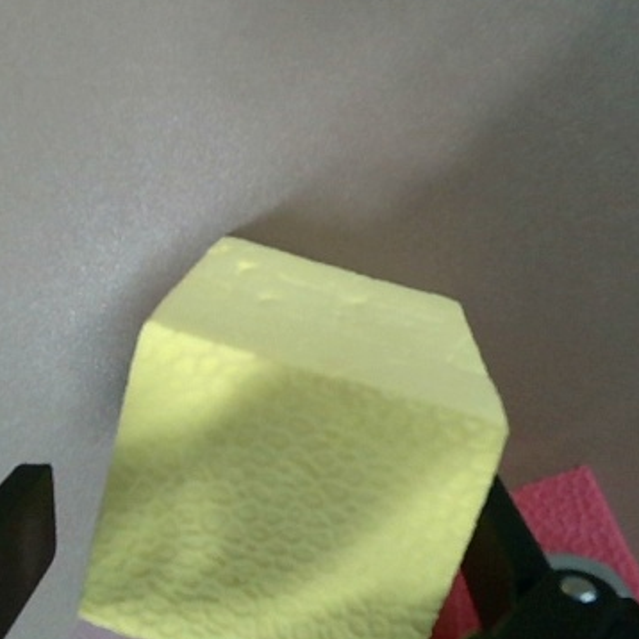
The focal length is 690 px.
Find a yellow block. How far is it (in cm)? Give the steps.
Position in the image: (297, 477)
Edges: (119, 421), (476, 516)
Size in the image = √((476 - 119)² + (516 - 421)²) = 369 px
Real size ≈ 5.9 cm
Depth = focal length × real size / size in the image = 690 × 5.9 / 369 = 11.0 cm
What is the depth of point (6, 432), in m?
0.19
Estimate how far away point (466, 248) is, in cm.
16.3
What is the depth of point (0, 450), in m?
0.19
